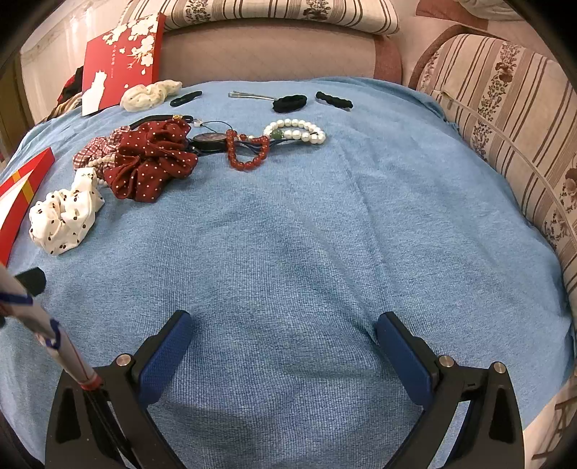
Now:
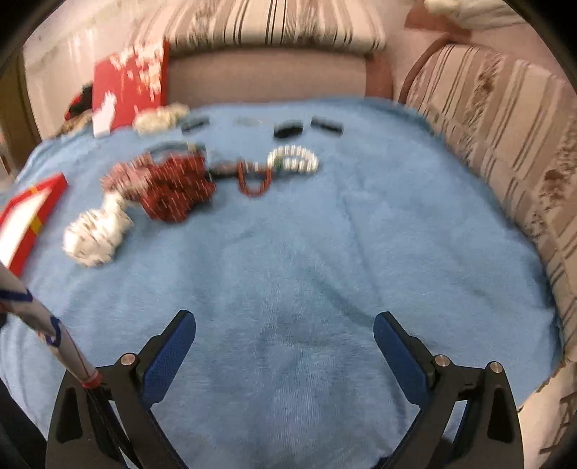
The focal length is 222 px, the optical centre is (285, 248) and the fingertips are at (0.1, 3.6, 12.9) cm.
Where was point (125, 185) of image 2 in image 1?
[96, 161]
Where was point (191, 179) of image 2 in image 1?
[168, 149]
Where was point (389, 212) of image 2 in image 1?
[406, 196]
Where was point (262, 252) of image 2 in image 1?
[252, 237]
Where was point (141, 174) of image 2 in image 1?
[115, 147]
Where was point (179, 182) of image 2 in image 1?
[151, 151]
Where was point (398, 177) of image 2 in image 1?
[414, 159]
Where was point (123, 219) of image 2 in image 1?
[96, 198]
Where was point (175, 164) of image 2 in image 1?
[151, 131]
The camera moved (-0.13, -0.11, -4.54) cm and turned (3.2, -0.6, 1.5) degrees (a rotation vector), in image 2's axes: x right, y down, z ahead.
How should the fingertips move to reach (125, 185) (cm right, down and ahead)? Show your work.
In image 1: (96, 161)
Lens distortion: too large to triangulate
Depth by eye ≈ 20.6 cm
Right of the camera ≈ -19.0 cm
Down from the camera ≈ -7.5 cm
From the fingertips = (right, down, depth) − fingertips = (-19.0, -7.5, 20.6) − (0.1, 3.6, 12.9) = (-19.1, -11.1, 7.7) cm
If I closed now, would that point be between the fingertips? no
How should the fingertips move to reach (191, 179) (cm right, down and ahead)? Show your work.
In image 1: (168, 149)
Lens distortion: too large to triangulate
Depth by eye ≈ 19.2 cm
Right of the camera ≈ -9.0 cm
Down from the camera ≈ -6.7 cm
From the fingertips = (right, down, depth) − fingertips = (-9.0, -6.7, 19.2) − (0.1, 3.6, 12.9) = (-9.1, -10.3, 6.3) cm
If I closed now, would that point be between the fingertips? no
